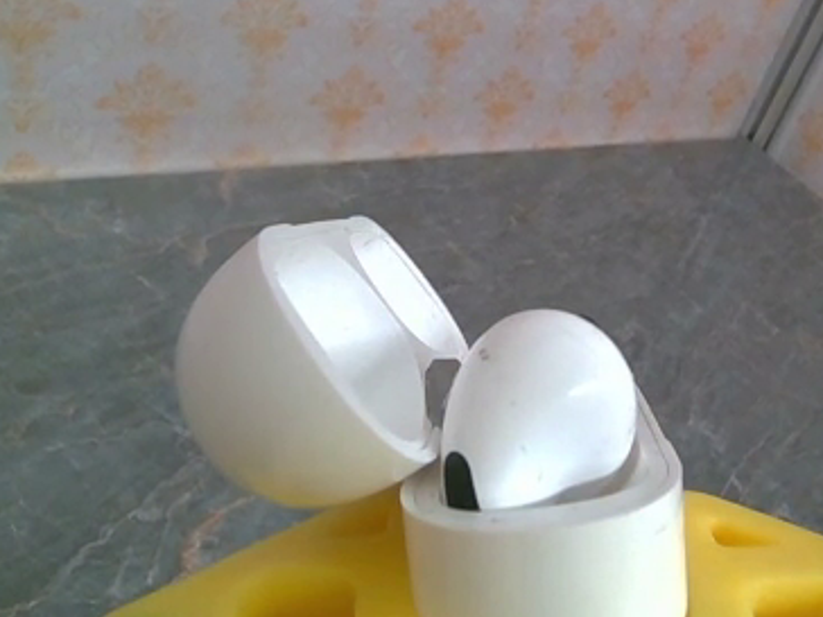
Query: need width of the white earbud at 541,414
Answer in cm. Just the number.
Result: 1.4
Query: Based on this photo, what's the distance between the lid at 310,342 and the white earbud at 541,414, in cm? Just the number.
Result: 1.7
